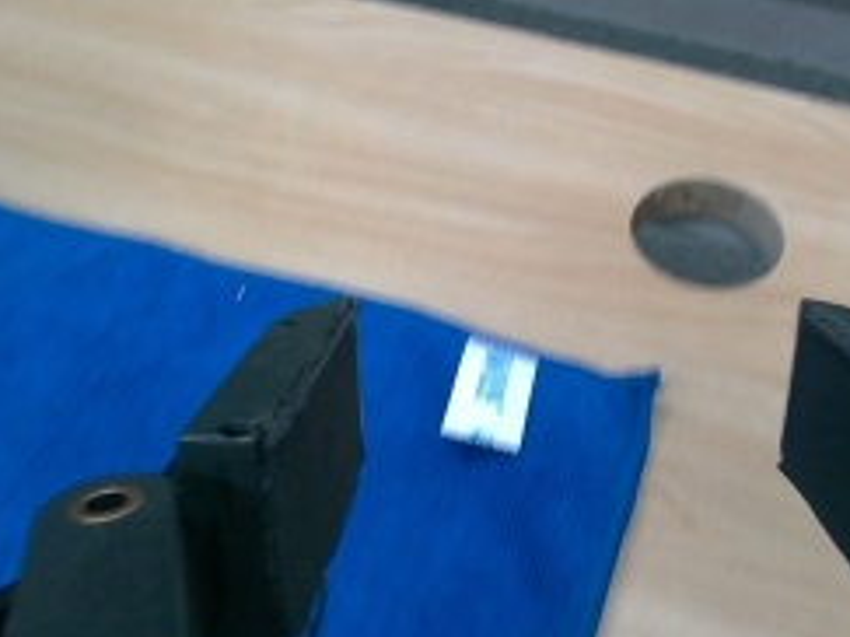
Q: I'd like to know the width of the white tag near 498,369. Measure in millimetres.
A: around 20 mm
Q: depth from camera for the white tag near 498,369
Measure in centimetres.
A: around 20.9 cm
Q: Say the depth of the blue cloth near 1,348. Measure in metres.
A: around 0.225 m
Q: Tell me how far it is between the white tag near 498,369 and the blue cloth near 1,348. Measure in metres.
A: around 0.149 m
